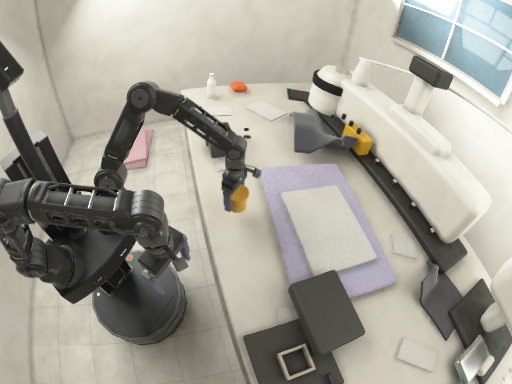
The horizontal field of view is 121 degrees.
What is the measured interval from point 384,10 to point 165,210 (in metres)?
3.183

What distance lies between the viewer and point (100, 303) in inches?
44.59

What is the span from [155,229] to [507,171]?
2.377 metres

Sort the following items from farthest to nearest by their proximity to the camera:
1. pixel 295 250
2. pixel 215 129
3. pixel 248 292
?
pixel 295 250 > pixel 248 292 > pixel 215 129

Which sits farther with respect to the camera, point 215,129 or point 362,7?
point 362,7

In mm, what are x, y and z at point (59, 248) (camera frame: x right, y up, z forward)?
(-643, -185, 598)

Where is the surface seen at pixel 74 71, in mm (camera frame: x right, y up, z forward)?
(-2033, 1350, 1949)

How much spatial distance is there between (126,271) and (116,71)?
2188 mm

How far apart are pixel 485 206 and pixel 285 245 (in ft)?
3.124

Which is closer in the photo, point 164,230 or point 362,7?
point 164,230

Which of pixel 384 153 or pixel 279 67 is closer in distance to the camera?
pixel 384 153

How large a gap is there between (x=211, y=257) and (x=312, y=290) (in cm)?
41.9

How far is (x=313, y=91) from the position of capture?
5.350 feet

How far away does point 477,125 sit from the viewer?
1.422 meters

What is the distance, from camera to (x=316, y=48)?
272.8 centimetres

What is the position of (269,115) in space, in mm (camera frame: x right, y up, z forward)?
(93, 526, 1612)

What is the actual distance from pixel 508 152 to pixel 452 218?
4.137 feet

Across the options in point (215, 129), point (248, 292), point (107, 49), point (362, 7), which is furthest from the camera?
point (362, 7)

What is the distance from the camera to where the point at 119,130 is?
658mm

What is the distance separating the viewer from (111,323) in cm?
106.8

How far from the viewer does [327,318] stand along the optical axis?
2.192 feet

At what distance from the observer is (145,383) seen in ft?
3.426

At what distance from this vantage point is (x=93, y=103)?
232.5 cm
